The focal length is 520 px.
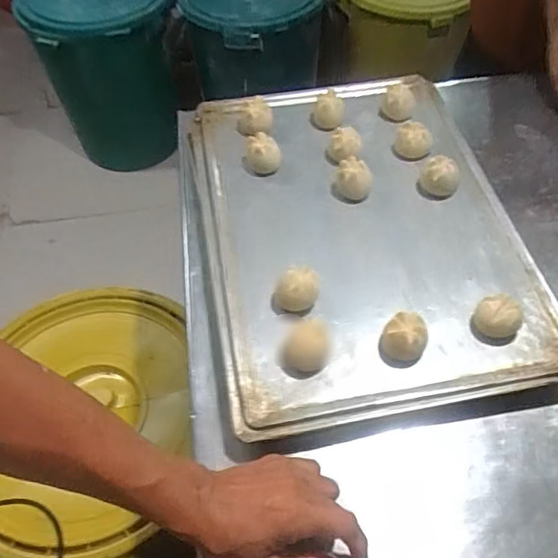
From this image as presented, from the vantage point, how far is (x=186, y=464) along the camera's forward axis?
424 millimetres

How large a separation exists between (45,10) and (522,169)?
1628 mm

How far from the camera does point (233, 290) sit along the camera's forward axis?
0.563 meters

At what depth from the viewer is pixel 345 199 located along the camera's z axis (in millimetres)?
618

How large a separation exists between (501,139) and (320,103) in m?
0.257

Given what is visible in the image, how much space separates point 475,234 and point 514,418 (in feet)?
0.659

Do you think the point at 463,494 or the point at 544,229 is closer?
the point at 463,494

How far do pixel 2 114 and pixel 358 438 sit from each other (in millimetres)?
2135

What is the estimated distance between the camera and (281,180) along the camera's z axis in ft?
2.139

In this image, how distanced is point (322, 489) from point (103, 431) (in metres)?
0.180

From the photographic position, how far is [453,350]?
509mm

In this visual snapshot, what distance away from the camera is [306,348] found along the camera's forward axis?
0.494 meters

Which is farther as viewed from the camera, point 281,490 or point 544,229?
point 544,229

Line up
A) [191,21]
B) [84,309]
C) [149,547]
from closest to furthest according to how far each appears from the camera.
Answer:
[84,309], [149,547], [191,21]

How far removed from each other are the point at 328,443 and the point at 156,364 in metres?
0.462

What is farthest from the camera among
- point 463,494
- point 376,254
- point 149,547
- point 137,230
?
point 137,230

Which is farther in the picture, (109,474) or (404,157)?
(404,157)

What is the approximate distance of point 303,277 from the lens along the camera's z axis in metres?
0.515

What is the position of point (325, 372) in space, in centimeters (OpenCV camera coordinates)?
(4.4, 8.9, 49.3)

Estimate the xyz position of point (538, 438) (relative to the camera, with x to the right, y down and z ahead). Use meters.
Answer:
(0.240, 0.147, 0.481)

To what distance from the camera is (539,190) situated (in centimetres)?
66.7

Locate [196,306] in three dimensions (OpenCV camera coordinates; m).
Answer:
(-0.091, 0.030, 0.575)

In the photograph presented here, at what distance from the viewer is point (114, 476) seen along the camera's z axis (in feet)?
1.235
